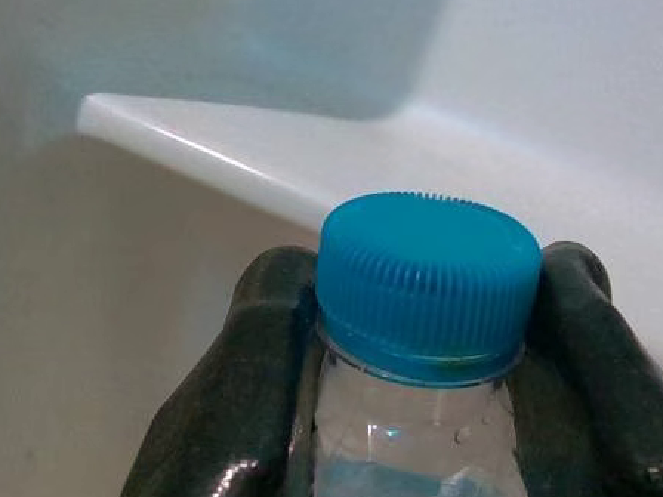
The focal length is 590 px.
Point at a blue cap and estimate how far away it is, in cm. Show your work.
Pixel: (426, 284)
Opposite edges: (317, 273), (531, 306)
Apparent size = sqrt((531 - 317)^2 + (306 - 273)^2) = 217 px
Physical size: about 2.8 cm
Distance from the camera = focal length * physical size / apparent size = 590 * 2.8 / 217 = 7.6 cm
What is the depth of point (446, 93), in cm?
17.7
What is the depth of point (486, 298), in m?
0.071
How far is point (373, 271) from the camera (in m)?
0.071
